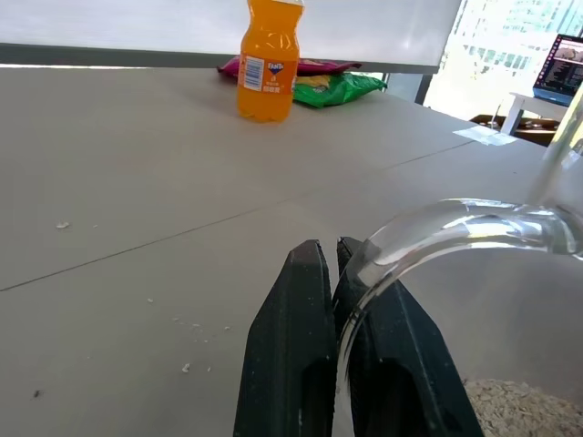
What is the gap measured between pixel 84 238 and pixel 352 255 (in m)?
0.161

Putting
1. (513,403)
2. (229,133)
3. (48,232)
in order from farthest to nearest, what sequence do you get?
(229,133) > (48,232) > (513,403)

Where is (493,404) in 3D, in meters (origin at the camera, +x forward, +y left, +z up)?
(0.144, -0.082, -0.074)

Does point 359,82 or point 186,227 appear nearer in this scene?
point 186,227

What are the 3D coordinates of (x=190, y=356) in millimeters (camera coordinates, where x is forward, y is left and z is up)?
(136, 39, -51)

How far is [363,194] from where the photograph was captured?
0.289 meters

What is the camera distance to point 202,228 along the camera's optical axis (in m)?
0.211

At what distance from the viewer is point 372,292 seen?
71 mm

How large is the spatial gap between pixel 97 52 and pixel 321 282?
664 mm

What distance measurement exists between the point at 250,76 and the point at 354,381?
0.364 metres

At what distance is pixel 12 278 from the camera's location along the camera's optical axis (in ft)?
0.512

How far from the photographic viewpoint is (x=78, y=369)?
12.5 centimetres

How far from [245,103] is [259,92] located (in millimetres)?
24

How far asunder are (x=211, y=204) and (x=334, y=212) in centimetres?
8.5

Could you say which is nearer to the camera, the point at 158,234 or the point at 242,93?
the point at 158,234

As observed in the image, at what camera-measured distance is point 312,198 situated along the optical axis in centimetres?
26.7

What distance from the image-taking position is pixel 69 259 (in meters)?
0.171

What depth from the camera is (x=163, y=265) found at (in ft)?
0.586

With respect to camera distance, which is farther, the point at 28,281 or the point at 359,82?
the point at 359,82

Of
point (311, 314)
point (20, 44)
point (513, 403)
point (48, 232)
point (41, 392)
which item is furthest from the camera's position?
point (20, 44)

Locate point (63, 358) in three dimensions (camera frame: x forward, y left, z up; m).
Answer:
(0.128, 0.083, -0.049)

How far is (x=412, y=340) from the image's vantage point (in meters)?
0.063

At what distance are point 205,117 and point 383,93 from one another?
434mm
